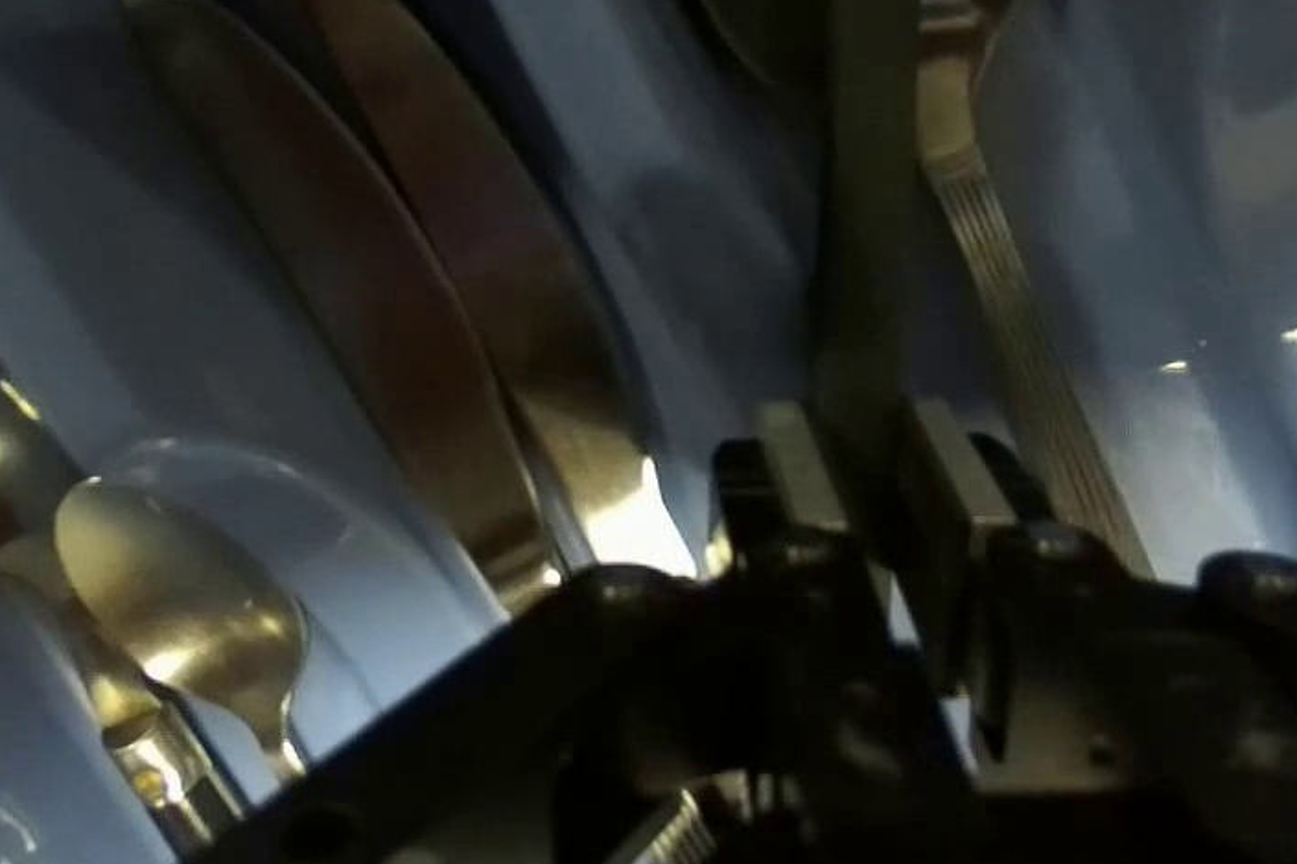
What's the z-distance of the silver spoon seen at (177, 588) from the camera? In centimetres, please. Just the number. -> 18.6
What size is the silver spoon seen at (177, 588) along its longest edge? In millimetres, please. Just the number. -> 45
